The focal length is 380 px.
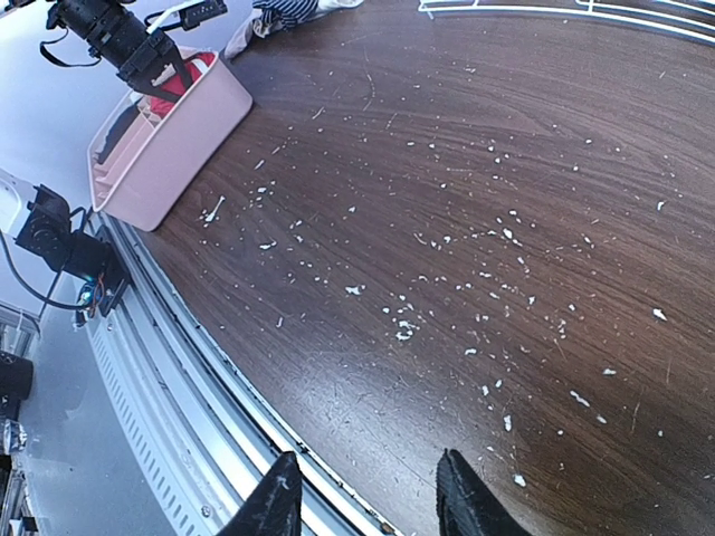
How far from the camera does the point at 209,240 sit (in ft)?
1.19

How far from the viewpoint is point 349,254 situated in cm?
27.4

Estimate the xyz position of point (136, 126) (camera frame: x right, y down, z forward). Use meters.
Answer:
(-0.337, -0.207, 0.472)

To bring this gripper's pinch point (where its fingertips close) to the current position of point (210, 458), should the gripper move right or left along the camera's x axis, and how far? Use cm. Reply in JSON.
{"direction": "left", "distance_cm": 12.3}

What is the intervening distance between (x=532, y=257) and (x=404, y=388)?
109 millimetres

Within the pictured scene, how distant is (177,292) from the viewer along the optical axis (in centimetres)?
35.8

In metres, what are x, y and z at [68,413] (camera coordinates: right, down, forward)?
(-0.413, 0.208, 0.393)

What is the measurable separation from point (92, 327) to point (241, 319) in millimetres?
307

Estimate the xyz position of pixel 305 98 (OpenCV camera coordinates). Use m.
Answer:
(-0.063, -0.182, 0.385)

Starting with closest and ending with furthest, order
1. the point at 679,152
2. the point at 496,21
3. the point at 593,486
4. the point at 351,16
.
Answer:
the point at 593,486 < the point at 679,152 < the point at 496,21 < the point at 351,16

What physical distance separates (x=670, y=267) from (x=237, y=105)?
45.0 cm

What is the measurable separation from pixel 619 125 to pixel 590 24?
0.13m

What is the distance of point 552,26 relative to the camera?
10.61 inches

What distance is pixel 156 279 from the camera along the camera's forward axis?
38.7 cm

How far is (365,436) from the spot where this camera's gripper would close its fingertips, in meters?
0.13

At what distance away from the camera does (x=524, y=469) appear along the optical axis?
0.550ft

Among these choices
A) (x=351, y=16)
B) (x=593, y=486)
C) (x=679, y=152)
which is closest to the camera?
(x=593, y=486)

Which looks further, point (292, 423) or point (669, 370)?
point (292, 423)

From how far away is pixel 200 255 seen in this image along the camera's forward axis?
0.36m

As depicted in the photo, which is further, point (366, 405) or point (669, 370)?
point (366, 405)

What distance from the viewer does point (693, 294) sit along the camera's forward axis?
0.508 ft

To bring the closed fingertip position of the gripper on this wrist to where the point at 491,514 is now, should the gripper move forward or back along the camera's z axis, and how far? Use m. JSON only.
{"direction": "back", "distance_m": 0.032}

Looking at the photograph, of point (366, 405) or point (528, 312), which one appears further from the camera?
point (366, 405)

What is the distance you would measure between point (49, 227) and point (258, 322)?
12.23 inches

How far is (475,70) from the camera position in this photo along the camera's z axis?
288 mm

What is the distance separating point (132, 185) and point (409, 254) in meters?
0.33

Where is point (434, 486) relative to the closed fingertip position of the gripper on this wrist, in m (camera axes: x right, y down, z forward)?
(0.038, 0.069, 0.093)
